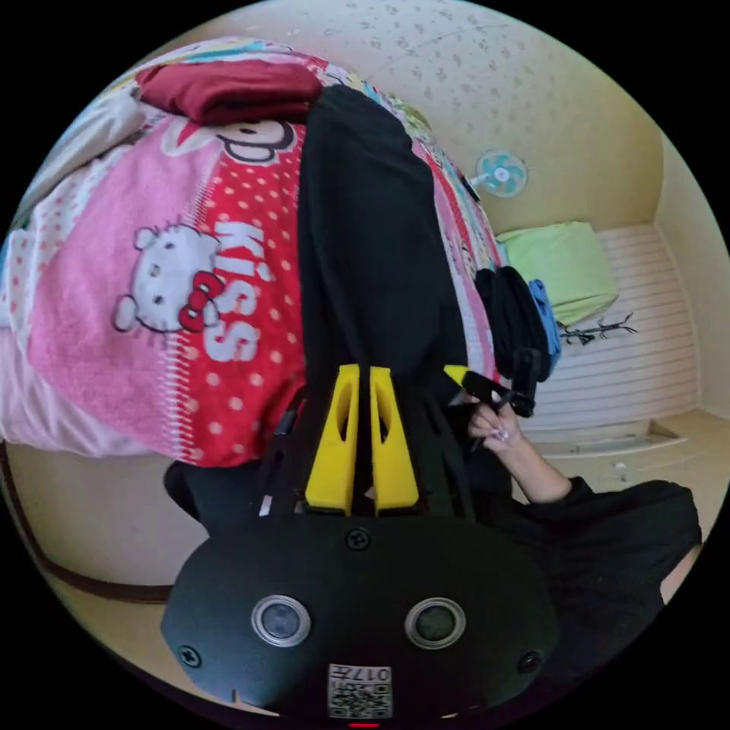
### What is the distance between the point at (x=507, y=252) and the point at (x=216, y=339), measured point to point (centimeters)? Reply in plain English.
The distance is about 231.5 cm.

### From the camera's point of view, which is nearer: the point at (x=476, y=344) or the point at (x=216, y=339)? Reply in plain English.
The point at (x=216, y=339), I think.

### How much distance separates the camera from the point at (x=240, y=398) (centimeters)? Reply in plain English.
12.2 cm or so.

### In this photo, does the point at (x=333, y=445) lie less than 4 cm from the point the shot was taken from? Yes or no?
No

### how about the point at (x=252, y=342), is it farther than 7.8 cm from the camera
Yes or no?
Yes

### What's the depth of the point at (x=507, y=252) in this frame (centimeters)? Reply in plain English.
Depth: 157.9 cm.

